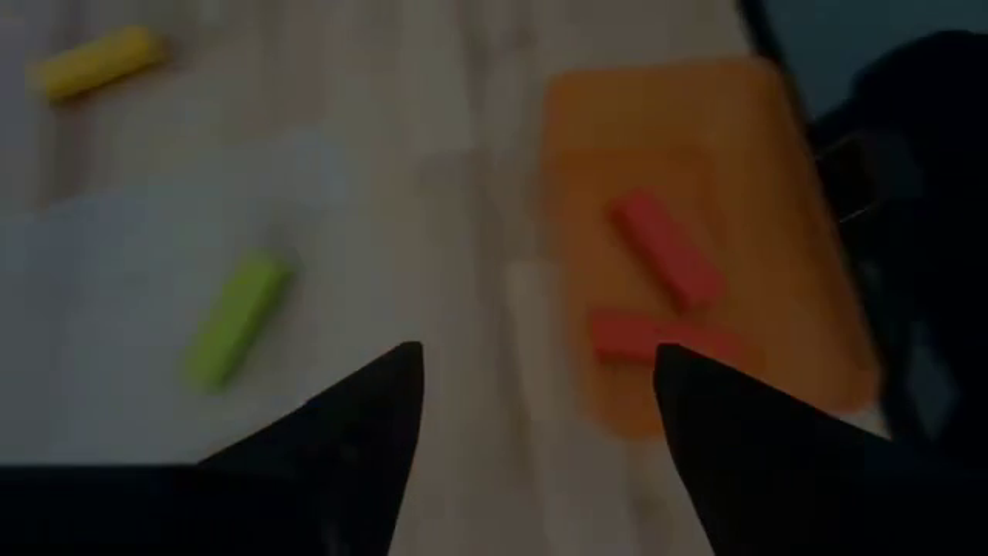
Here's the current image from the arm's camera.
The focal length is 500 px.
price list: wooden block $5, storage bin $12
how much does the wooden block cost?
the wooden block costs $5.
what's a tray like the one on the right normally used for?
it's normally used for holding or carrying small things.
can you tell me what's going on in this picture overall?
it's a dim, blurry view looking down at a wood-look surface, with dark gripper fingers at the bottom. a few small blocks are lying around on the left, and there's a shallow tray with more blocks on the right. something dark sits along the right edge.
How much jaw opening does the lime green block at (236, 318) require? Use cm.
Approx. 2.6 cm
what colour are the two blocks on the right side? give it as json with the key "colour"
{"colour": "red"}
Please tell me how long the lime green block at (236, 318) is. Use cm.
Approx. 7.8 cm
